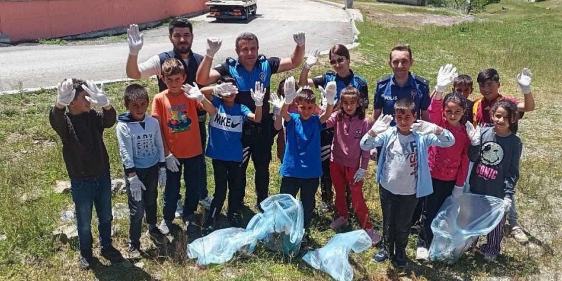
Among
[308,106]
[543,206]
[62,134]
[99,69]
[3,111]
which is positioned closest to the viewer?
[62,134]

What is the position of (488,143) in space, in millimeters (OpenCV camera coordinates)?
(1882, 27, 3821)

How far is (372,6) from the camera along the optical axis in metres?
35.0

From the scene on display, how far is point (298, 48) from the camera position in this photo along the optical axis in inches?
181

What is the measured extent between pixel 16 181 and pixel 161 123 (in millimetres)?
2459

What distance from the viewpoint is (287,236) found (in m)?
3.83

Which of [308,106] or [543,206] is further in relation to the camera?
[543,206]

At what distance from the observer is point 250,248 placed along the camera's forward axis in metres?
3.85

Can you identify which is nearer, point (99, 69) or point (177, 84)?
point (177, 84)

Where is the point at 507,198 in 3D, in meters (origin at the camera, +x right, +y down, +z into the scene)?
(2.06, 0.53, 3.84)

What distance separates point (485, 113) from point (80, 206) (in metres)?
3.90

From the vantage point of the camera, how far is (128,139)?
11.8 feet

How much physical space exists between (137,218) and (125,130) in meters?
0.80

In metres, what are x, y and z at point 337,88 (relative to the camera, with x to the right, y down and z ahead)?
(0.57, -0.53, 4.30)

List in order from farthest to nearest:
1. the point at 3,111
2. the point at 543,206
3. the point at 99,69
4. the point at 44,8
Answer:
the point at 44,8 > the point at 99,69 > the point at 3,111 > the point at 543,206

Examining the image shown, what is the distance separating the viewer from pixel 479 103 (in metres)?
4.41

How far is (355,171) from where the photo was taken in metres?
4.17

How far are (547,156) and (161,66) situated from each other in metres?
6.00

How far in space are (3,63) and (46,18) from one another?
4.57m

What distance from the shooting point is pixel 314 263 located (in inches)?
145

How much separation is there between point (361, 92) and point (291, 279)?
191 cm

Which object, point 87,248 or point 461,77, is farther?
point 461,77

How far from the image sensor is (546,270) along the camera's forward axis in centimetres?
373
